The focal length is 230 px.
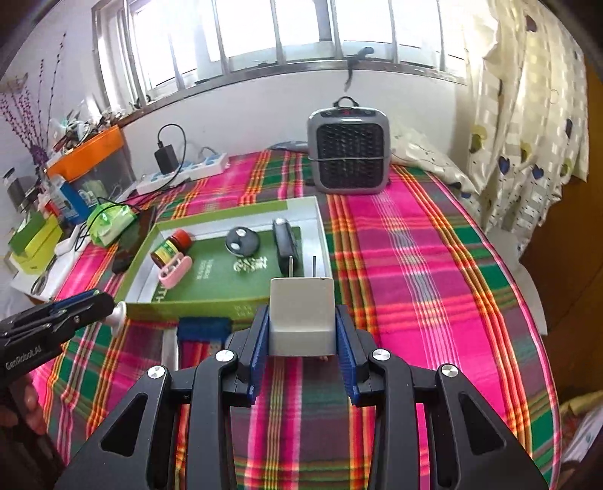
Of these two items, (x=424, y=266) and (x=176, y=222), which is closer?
(x=424, y=266)

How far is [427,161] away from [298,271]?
0.356m

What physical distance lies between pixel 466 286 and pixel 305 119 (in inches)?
19.61

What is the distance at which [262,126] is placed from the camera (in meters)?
0.515

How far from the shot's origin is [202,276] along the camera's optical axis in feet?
0.832

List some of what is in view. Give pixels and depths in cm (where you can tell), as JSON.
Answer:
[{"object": "box lid", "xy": [143, 249], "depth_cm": 26.1}, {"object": "white plug adapter", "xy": [302, 315], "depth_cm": 10.6}, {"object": "curtain", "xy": [528, 113]}, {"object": "grey heater", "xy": [349, 153], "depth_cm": 29.0}]

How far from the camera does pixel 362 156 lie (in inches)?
11.39

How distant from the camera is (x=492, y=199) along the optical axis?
0.446m

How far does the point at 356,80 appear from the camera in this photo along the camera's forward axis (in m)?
0.420

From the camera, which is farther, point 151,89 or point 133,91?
point 151,89

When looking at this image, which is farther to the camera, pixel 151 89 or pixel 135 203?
pixel 151 89

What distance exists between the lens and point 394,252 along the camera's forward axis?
0.248 meters

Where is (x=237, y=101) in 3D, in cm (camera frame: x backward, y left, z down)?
(-46.9, 15.5, -37.4)

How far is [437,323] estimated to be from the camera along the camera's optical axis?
178 mm

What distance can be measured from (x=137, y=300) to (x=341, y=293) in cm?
24.3

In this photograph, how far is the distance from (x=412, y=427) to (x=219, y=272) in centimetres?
24.6

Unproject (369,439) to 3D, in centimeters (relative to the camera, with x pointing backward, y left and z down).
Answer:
(-12.1, -5.0, 13.4)

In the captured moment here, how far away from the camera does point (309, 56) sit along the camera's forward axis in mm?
419
